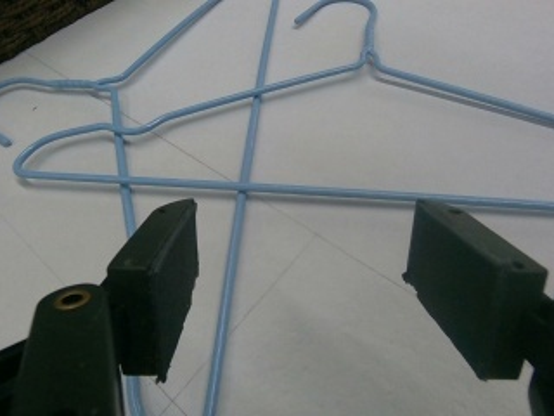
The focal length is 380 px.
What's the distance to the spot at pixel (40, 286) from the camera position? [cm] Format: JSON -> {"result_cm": 17.3}
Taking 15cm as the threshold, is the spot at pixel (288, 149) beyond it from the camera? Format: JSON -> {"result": true}
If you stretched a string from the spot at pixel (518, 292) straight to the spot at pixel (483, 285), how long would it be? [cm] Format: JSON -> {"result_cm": 0.6}
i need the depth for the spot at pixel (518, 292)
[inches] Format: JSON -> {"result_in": 2.7}
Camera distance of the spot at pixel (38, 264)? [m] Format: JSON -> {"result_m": 0.180}
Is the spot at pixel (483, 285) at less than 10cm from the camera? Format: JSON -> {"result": true}
